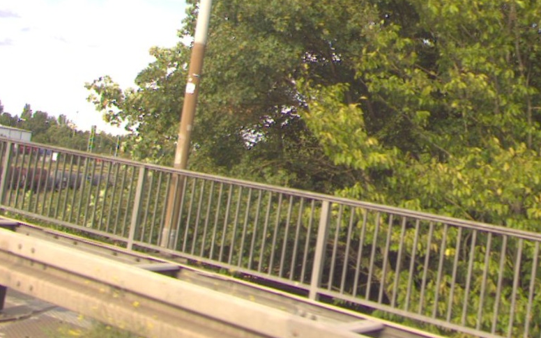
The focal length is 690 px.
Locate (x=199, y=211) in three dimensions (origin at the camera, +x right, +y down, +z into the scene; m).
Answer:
(-0.86, 0.50, 8.84)

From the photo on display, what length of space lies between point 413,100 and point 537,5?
233 centimetres

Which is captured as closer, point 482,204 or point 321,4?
point 482,204

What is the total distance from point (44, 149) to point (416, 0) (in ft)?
16.1

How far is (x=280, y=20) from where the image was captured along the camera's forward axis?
8.75 metres

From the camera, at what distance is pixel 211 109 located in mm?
10484

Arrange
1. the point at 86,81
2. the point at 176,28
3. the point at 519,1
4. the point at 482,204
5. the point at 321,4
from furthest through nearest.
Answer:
the point at 176,28
the point at 86,81
the point at 321,4
the point at 482,204
the point at 519,1

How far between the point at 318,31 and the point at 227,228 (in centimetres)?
299

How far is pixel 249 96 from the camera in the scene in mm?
9210

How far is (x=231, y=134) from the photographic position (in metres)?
11.6

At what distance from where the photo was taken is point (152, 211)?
8896 mm

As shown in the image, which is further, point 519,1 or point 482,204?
point 482,204

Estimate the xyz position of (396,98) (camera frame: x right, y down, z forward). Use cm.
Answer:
(180, -98, 970)

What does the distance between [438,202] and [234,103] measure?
3025mm

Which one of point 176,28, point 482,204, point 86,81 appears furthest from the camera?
point 176,28

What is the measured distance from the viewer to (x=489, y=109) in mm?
9107

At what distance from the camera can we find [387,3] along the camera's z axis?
37.3 ft

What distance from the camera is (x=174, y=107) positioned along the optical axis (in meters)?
10.9

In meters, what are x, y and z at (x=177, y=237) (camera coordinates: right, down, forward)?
(-0.99, 0.71, 7.84)

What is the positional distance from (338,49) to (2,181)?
15.4ft

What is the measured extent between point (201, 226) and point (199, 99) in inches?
78.7

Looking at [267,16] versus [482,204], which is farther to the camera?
[267,16]

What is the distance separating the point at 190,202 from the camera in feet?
27.0
